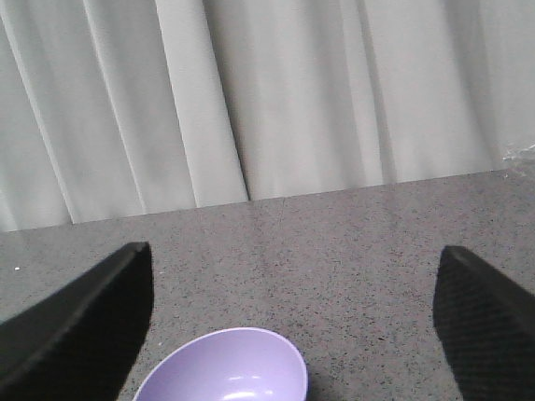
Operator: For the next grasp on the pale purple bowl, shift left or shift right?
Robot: left
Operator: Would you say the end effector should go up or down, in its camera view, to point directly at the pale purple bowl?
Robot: down
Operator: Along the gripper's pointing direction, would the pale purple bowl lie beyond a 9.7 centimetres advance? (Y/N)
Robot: Y
